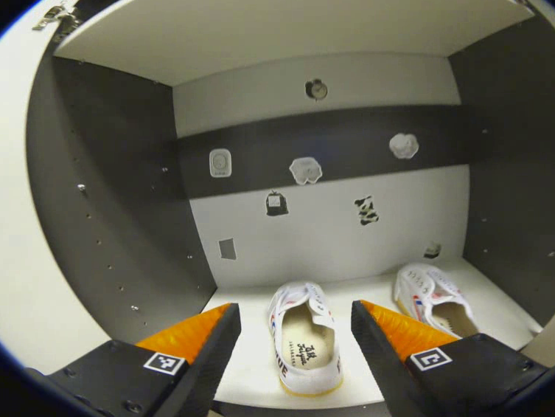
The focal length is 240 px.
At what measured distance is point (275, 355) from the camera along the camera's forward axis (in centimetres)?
25.3

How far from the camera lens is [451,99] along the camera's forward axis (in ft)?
0.86

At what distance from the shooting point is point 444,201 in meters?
0.32

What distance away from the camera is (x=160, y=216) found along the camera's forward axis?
0.979 ft

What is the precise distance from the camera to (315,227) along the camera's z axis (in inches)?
14.38

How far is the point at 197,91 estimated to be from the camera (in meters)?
0.32

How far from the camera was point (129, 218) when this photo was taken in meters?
0.23

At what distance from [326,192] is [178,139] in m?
0.26

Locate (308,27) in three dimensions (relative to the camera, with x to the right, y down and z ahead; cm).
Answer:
(3.1, -23.0, 19.0)

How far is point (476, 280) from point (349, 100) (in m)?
0.40

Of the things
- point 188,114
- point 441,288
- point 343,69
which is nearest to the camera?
point 441,288

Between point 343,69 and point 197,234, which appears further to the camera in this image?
point 197,234

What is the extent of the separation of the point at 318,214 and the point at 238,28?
30.8cm

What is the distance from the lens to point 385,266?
14.51 inches

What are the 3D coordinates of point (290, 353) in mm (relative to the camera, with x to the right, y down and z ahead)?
(13, 205, 243)

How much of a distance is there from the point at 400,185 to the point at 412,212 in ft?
0.19

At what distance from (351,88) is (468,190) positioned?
27.7 cm

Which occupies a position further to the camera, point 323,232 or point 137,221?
point 323,232

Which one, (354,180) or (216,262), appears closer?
(354,180)

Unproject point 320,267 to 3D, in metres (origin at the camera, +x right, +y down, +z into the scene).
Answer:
(0.073, 0.115, 0.386)

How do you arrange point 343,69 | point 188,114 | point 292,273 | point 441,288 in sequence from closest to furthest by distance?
point 441,288
point 343,69
point 188,114
point 292,273

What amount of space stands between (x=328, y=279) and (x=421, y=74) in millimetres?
425

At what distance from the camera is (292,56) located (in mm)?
281
